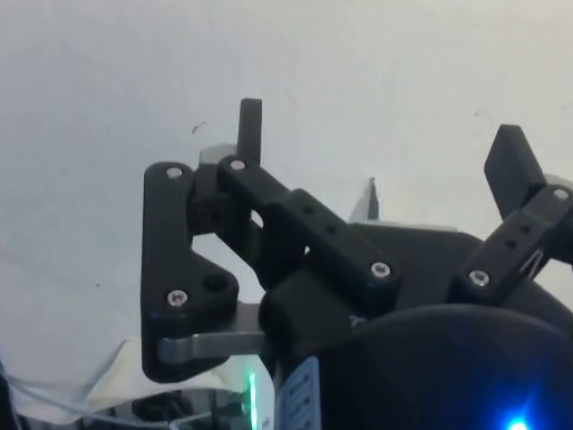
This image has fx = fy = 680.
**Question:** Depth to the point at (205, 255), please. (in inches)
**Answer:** Somewhere near 25.3 inches.

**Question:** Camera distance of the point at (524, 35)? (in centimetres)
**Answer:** I'd say 50.5 centimetres.

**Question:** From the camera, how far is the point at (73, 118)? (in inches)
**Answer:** Roughly 21.1 inches from the viewpoint.

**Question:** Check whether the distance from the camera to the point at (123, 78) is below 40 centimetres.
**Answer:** no

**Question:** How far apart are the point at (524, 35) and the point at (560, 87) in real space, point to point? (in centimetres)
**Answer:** 6.0 centimetres or so.

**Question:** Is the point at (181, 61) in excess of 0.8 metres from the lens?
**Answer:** no

